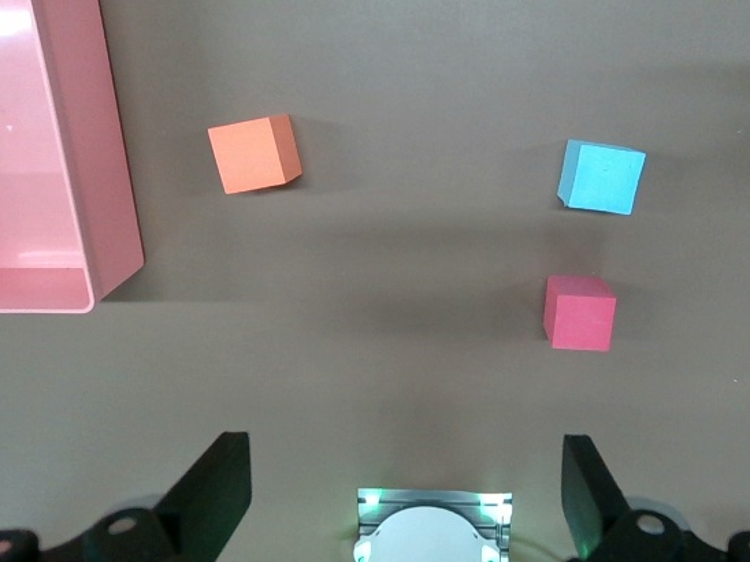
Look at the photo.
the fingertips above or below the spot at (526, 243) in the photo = below
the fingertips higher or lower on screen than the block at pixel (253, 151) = lower
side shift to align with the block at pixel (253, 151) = left by 16 cm
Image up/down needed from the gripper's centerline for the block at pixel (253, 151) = up
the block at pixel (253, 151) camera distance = 49 cm
